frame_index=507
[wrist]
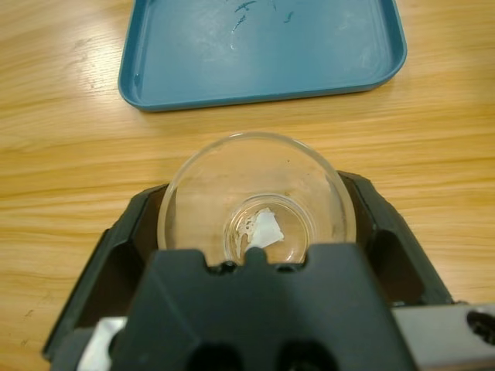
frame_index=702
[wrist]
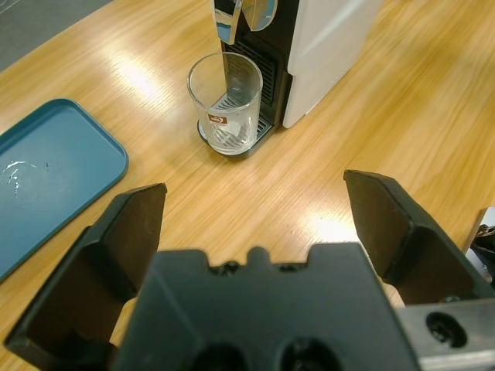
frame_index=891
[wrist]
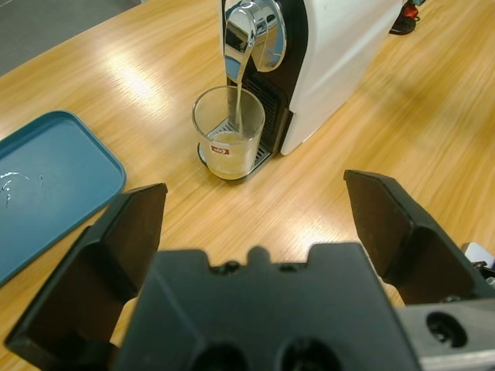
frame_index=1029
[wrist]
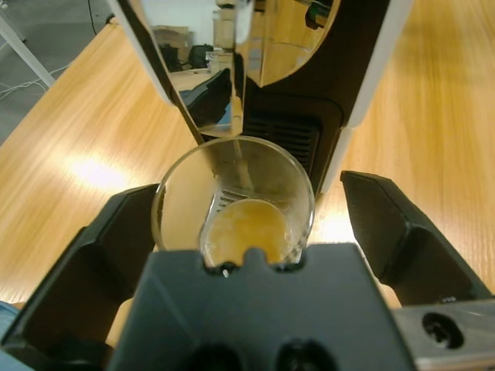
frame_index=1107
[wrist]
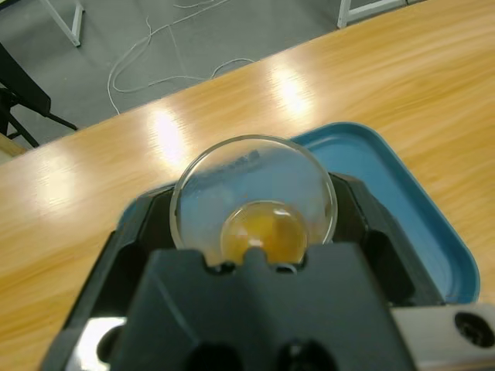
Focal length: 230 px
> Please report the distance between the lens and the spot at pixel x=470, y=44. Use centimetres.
23.9 centimetres
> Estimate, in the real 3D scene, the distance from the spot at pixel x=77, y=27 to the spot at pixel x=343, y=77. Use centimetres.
281.6 centimetres
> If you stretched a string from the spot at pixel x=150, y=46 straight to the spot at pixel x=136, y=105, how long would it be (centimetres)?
61.1 centimetres
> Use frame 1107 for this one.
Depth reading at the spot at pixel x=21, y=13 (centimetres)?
261.1 centimetres
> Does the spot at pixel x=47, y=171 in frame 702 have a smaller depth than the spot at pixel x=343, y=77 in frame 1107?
Nope
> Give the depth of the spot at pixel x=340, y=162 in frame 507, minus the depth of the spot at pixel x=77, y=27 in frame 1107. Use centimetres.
-183.6 centimetres
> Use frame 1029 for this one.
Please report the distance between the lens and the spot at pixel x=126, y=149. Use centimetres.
26.6 centimetres
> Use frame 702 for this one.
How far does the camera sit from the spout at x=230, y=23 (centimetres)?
18.5 centimetres
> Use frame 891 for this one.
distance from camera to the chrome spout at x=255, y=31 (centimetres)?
16.7 centimetres
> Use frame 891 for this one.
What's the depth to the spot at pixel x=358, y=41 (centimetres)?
22.8 centimetres
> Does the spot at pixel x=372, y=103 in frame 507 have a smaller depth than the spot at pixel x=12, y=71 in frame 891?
Yep
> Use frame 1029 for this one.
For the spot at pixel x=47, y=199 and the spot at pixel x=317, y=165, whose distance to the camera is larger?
The spot at pixel x=47, y=199
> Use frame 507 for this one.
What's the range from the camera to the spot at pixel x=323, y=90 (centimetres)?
17.5 centimetres
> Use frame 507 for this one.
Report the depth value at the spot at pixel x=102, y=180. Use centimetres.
19.8 centimetres
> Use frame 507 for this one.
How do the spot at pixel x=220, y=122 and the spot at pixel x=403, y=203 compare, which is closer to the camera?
The spot at pixel x=403, y=203
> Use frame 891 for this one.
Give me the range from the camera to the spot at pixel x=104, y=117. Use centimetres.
33.7 centimetres
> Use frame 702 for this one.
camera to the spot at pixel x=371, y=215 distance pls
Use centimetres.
9.6 centimetres
